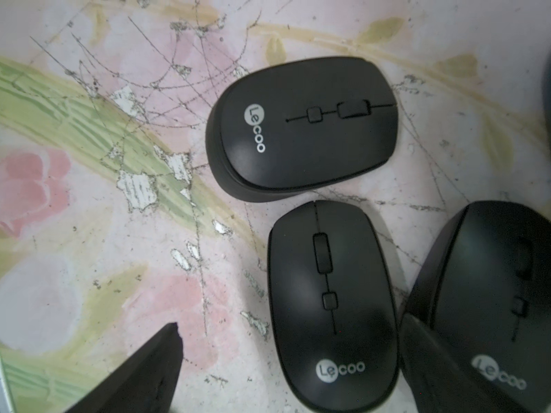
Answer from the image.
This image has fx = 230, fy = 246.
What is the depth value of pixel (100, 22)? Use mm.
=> Around 151 mm
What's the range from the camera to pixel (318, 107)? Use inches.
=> Around 4.0 in
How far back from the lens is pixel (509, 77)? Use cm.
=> Around 11.2 cm
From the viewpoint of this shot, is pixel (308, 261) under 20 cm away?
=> Yep
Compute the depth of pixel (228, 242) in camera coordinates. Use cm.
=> Around 13.8 cm
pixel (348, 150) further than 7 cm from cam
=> Yep
